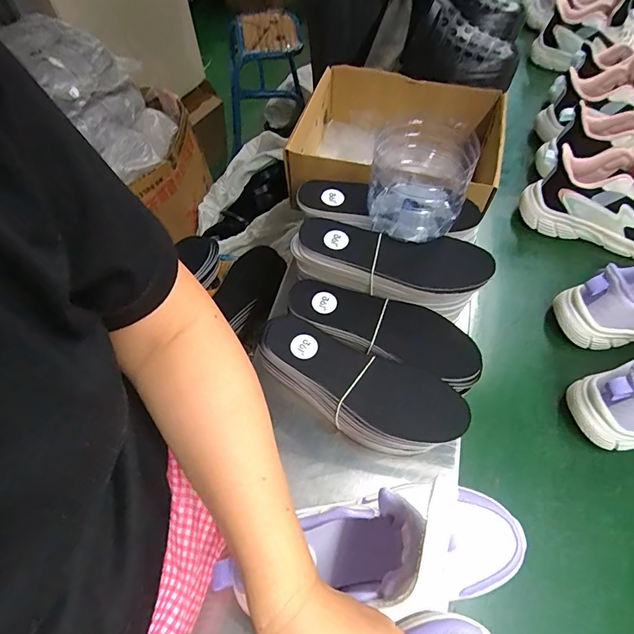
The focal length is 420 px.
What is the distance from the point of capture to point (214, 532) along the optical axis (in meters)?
0.340

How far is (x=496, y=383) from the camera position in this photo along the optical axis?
0.503m

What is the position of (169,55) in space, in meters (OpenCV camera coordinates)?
(-0.554, -0.983, 1.563)

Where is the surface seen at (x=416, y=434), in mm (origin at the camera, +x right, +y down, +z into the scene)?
(90, 107, 377)

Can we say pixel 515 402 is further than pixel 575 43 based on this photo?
No

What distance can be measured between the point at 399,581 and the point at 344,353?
0.703ft

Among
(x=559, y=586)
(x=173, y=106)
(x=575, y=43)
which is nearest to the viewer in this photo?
(x=559, y=586)

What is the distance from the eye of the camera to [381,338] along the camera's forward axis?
17.28 inches

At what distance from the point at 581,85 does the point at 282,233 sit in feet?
2.393

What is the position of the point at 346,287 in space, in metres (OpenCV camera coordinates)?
(0.034, -0.035, 0.484)

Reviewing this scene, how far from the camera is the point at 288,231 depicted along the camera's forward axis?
1147 millimetres

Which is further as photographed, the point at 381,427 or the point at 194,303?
the point at 381,427

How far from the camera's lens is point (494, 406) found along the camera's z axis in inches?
19.11

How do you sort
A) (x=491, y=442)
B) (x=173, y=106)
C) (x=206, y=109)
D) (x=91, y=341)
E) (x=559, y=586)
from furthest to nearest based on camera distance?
(x=206, y=109) > (x=173, y=106) > (x=491, y=442) > (x=559, y=586) > (x=91, y=341)

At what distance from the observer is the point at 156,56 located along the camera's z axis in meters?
1.572

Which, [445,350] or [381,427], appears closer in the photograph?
[381,427]

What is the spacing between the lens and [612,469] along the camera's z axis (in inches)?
17.23

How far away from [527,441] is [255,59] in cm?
135.6

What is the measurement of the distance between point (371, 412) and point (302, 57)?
156.8cm

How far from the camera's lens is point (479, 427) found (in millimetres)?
474

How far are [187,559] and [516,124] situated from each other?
818 millimetres

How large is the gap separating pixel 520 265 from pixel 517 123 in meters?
0.306

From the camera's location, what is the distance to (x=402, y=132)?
459mm
